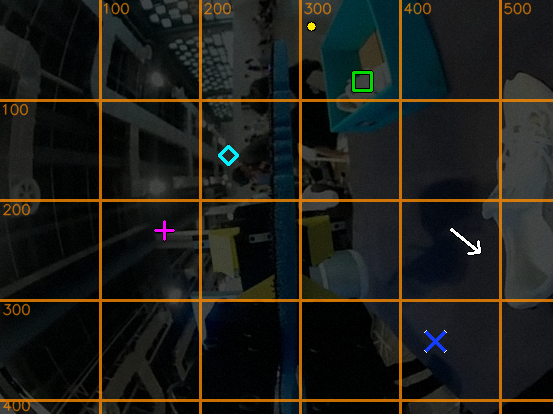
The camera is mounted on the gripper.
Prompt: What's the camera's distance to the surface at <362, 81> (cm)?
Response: 49.0

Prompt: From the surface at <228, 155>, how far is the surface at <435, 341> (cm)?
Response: 812.3

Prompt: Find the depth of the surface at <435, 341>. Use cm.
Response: 42.8

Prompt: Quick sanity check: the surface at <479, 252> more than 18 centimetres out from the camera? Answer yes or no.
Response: yes

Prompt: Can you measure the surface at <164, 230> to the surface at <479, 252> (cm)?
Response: 832.3

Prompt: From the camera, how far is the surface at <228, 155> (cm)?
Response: 802.9

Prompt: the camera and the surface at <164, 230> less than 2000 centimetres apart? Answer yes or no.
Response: yes

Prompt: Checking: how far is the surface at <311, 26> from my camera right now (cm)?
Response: 338.5

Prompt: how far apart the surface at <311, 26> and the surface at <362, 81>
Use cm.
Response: 408.0

